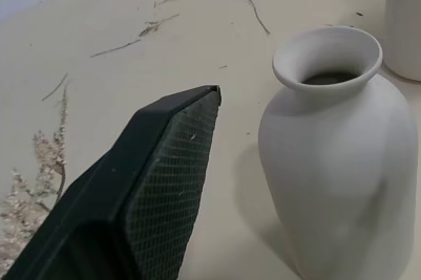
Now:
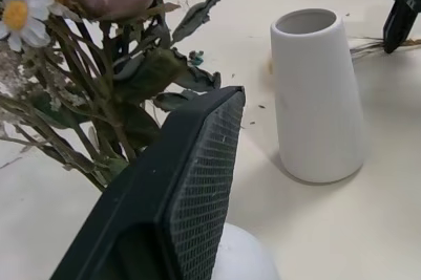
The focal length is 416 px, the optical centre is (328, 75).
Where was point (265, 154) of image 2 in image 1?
hidden
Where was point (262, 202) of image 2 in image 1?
hidden
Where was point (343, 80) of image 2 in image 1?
out of view
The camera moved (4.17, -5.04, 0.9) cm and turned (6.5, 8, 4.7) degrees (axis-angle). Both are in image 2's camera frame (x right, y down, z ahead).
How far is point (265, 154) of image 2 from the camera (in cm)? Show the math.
Same point in image 1: hidden, so can't triangulate
Depth by eye ≈ 42.2 cm
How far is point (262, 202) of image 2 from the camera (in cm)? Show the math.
Same point in image 1: hidden, so can't triangulate
Depth by eye ≈ 36.9 cm
